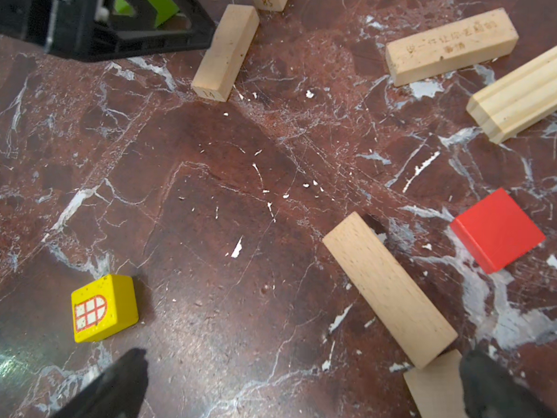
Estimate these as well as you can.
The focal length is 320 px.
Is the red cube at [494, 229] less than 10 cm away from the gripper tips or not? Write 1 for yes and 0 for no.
0
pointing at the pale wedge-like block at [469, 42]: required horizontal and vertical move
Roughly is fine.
Right 11 cm; up 7 cm
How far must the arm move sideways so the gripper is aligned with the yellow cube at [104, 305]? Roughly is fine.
Left 11 cm
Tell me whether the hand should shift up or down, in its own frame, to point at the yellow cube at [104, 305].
Down
